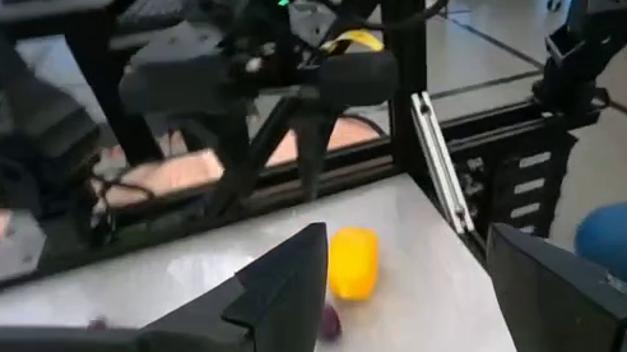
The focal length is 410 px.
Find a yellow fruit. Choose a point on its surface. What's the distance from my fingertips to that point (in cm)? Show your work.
Where the fingertips would meet: pixel (412, 248), depth ≈ 11.0 cm
Yellow fruit: pixel (354, 241), depth ≈ 34.3 cm
Forward = object depth - fingertip depth = 34.3 - 11.0 = 23.3 cm
Right of the fingertips ≈ -2.6 cm
Down from the fingertips ≈ 3.5 cm
Total distance = sqrt(forward^2 + right^2 + down^2) = sqrt(23.3^2 + (-2.6)^2 + 3.5^2) = 23.7 cm
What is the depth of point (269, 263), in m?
0.081
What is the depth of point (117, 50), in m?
0.788
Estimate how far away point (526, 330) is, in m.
0.091
